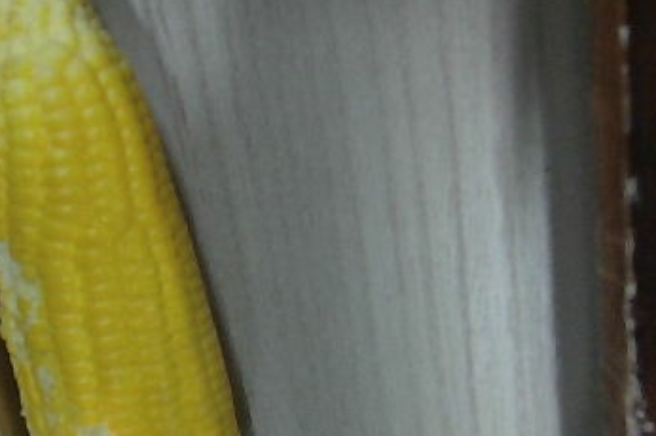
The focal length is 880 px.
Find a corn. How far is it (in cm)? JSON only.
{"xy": [105, 323], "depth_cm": 18.5}
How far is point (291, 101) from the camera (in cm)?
20.7
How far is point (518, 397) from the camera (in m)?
0.250
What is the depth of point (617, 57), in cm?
16.1
